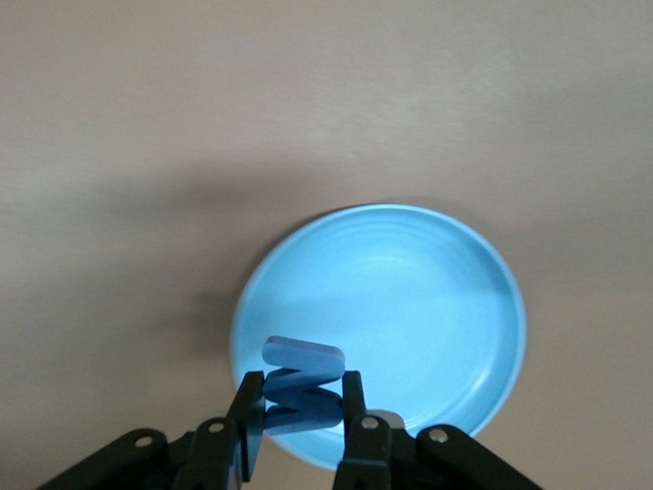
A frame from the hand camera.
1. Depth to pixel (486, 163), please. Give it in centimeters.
26.9 cm
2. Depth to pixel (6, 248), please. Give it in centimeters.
26.1 cm
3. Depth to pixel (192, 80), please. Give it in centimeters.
24.7 cm
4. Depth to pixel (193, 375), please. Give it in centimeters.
28.8 cm
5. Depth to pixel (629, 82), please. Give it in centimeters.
26.3 cm
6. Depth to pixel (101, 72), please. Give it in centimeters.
24.3 cm
